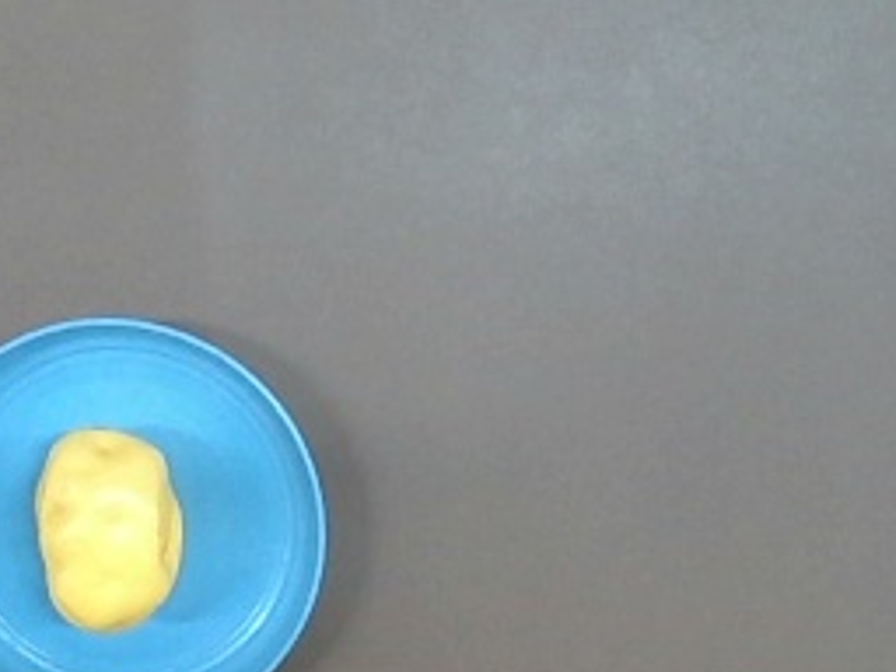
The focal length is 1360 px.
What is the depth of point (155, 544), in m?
0.599
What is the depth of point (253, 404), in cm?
62.3
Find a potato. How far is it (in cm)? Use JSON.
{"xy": [106, 526], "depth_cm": 59.4}
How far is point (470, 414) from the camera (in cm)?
63.7
